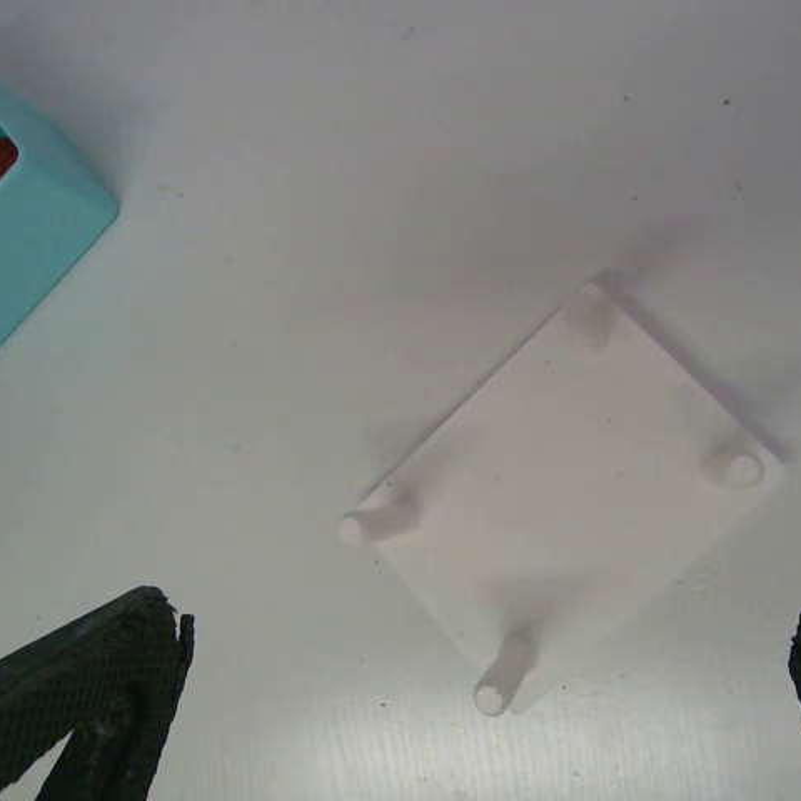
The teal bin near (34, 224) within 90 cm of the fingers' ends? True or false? True
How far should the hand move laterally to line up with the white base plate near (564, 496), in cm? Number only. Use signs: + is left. -3.7
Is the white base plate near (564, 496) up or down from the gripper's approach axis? down
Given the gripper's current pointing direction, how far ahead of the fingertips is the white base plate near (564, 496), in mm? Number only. 172
